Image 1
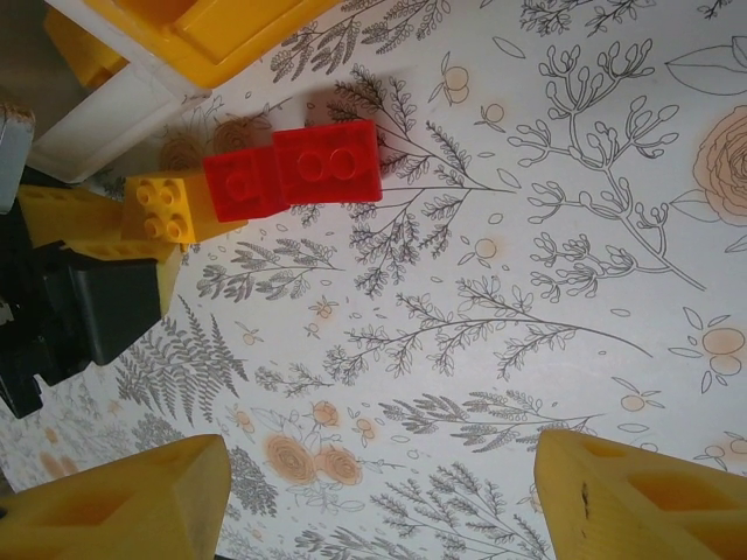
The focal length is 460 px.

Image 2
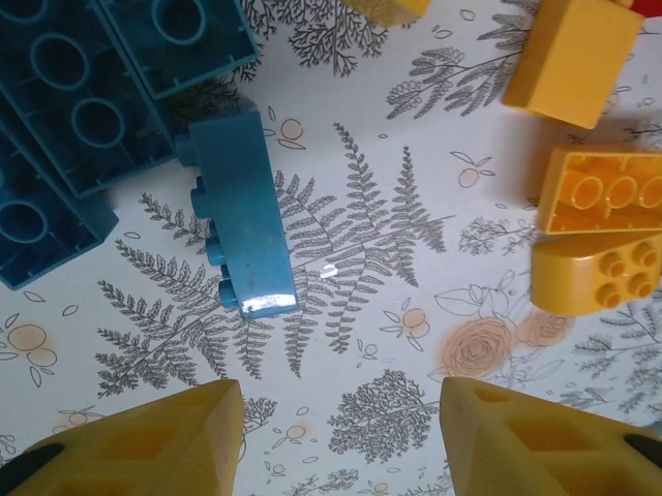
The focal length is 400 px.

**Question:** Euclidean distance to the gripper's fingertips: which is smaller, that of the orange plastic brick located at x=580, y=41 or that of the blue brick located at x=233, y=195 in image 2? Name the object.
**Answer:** blue brick

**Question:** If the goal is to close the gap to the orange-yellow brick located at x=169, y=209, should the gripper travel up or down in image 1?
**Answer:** up

